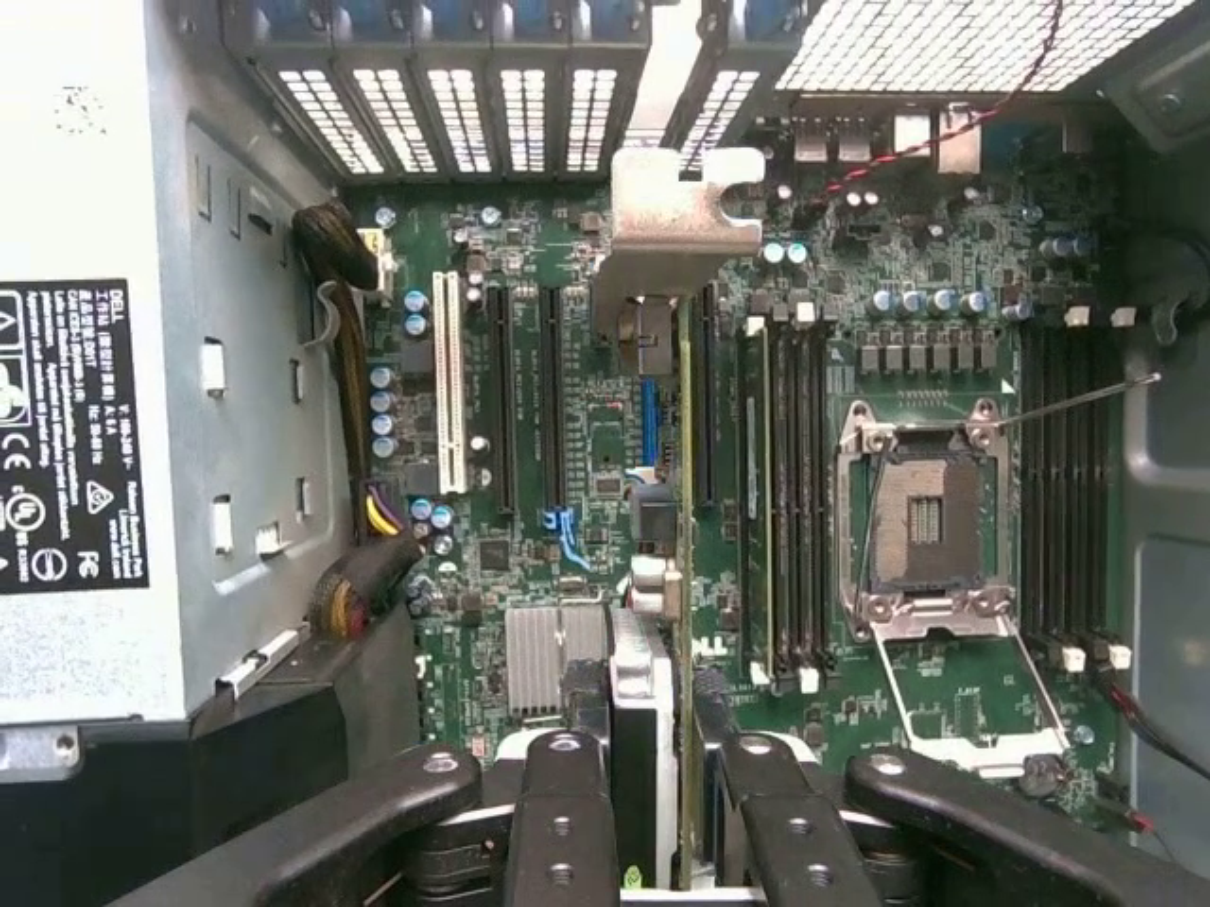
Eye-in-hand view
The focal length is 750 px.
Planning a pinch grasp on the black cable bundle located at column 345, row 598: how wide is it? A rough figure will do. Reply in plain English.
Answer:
I'd estimate 0.02 metres.
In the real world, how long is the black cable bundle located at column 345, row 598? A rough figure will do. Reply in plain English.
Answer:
Looks like 0.04 metres.
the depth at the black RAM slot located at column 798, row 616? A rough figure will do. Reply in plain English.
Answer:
0.31 metres, roughly.
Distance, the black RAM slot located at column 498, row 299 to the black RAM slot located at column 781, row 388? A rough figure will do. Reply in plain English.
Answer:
About 0.12 metres, straight-line.
